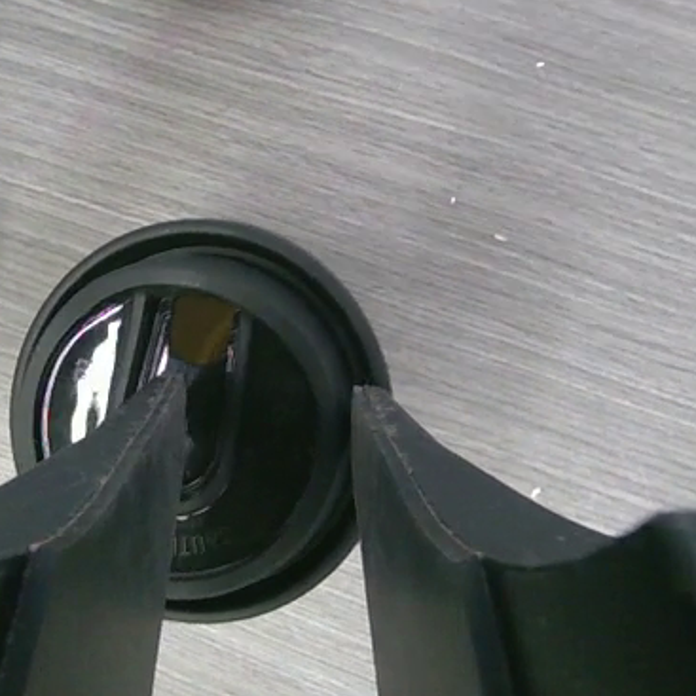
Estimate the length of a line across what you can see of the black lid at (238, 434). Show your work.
Real size ≈ 8.7 cm
Endpoints: (71, 272), (351, 544)
Size in the image = √((351 - 71)² + (544 - 272)²) = 390 px
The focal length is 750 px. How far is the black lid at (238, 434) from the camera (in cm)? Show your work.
Distance = focal length × real size / size in the image = 750 × 8.7 / 390 = 16.7 cm
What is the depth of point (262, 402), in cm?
15.3
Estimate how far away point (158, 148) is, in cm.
28.2
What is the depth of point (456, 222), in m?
0.27
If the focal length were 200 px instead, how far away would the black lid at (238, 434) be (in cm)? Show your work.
Distance = focal length × real size / size in the image = 200 × 8.7 / 390 = 4.5 cm
